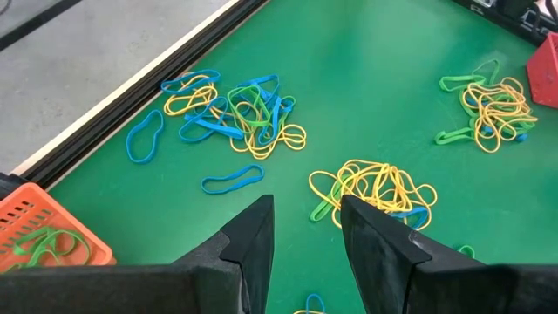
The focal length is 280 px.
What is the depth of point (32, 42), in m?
1.368
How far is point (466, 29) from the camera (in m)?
0.520
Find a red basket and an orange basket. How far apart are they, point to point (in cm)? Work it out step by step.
Red basket: pixel (543, 61), depth ~ 45.9 cm
Orange basket: pixel (31, 210), depth ~ 27.7 cm
Gap in the image plane ~ 70.9 cm
Depth gap = 45.9 - 27.7 = 18.2 cm
Total distance = sqrt(gap in the image plane**2 + depth gap**2) = sqrt(70.9**2 + 18.2**2) = 73.2 cm
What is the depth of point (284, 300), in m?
0.305
